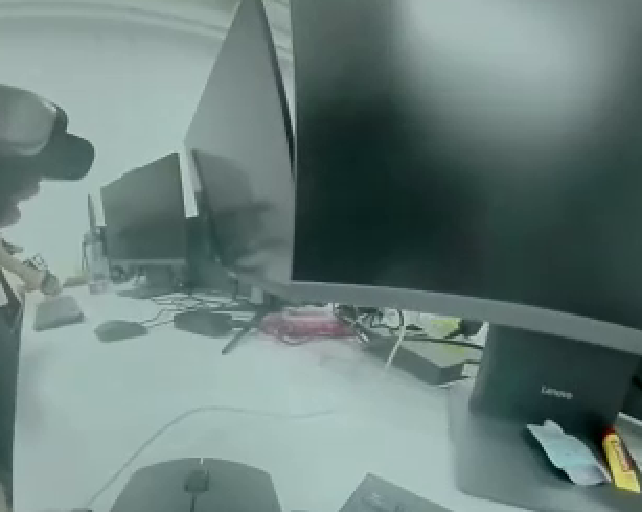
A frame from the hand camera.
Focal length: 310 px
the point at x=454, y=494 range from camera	215 mm
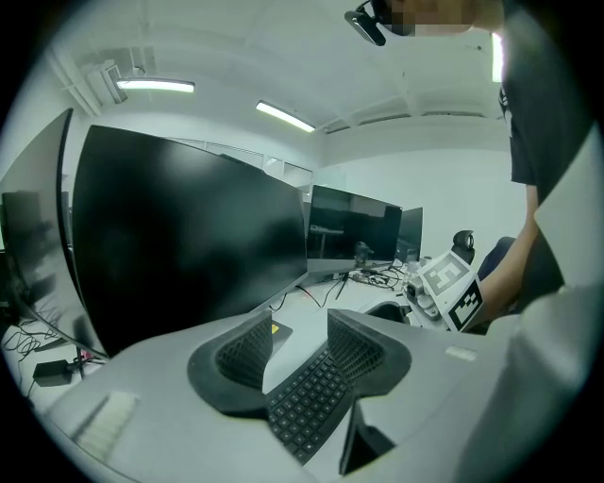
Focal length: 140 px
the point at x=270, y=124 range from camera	2639 mm
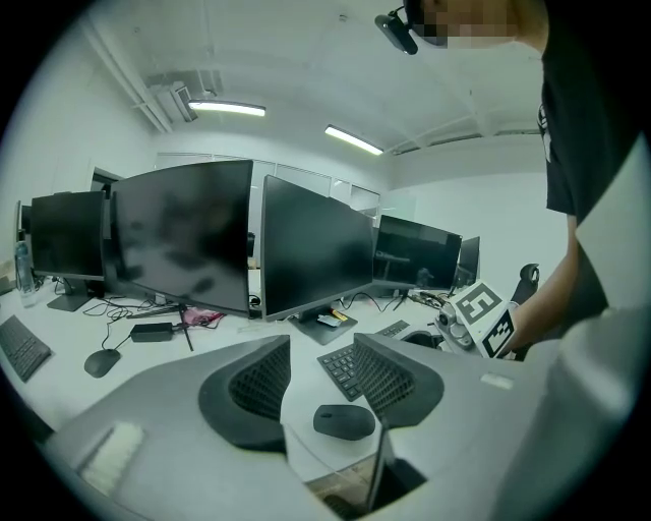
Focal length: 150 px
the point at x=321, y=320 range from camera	550 mm
